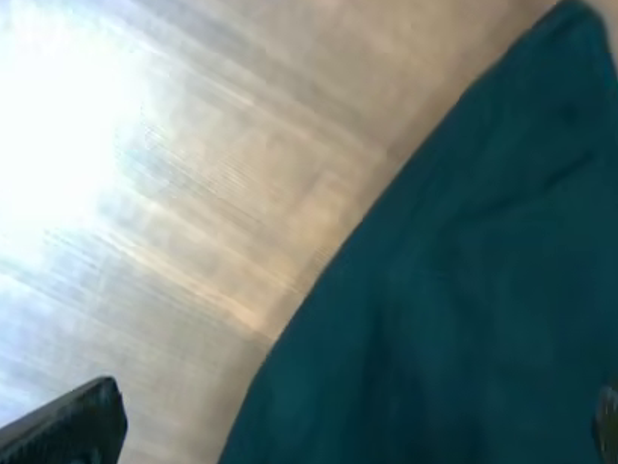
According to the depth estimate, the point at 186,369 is 27.4 cm from the camera.
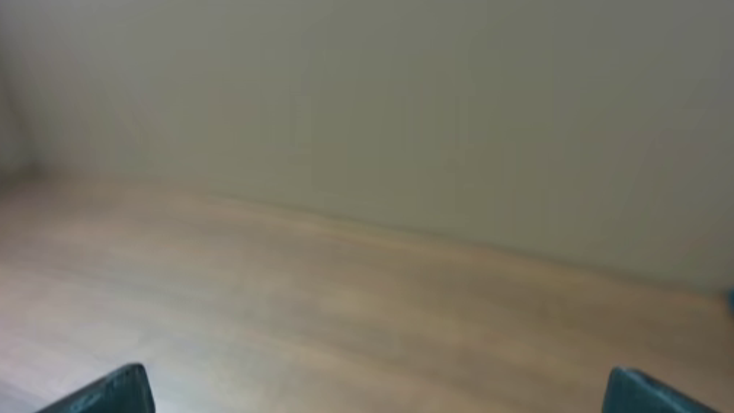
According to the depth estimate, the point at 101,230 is 67.7 cm from the camera.
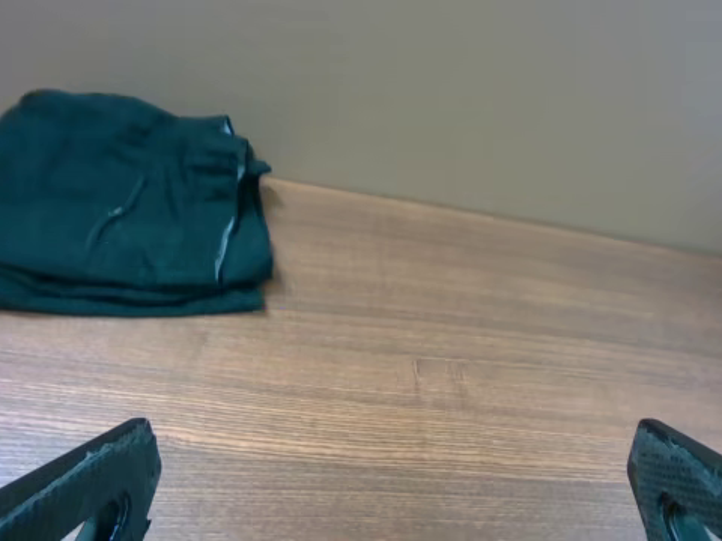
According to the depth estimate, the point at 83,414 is 30.7 cm from the camera.
